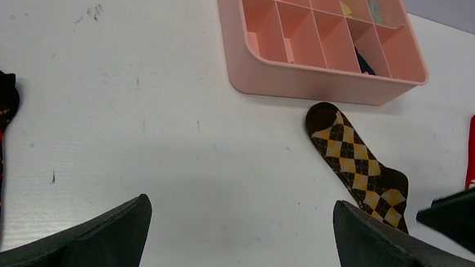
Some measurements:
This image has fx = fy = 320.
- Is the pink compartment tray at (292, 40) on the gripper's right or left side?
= right
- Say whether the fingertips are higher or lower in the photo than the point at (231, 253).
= higher
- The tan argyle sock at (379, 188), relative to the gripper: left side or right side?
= right
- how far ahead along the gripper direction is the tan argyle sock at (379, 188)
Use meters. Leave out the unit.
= 0.19
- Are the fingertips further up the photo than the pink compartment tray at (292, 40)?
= no
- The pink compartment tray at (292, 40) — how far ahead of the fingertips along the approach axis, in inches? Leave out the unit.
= 15
